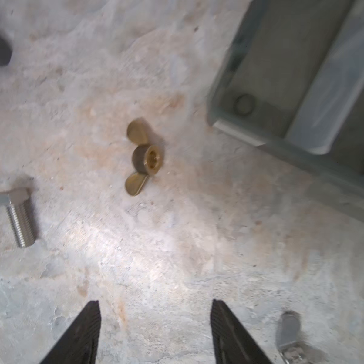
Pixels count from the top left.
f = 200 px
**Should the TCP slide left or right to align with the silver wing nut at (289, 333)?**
right

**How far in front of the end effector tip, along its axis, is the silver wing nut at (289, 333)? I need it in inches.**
1.7 inches

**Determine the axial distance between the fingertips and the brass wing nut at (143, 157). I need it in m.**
0.091 meters

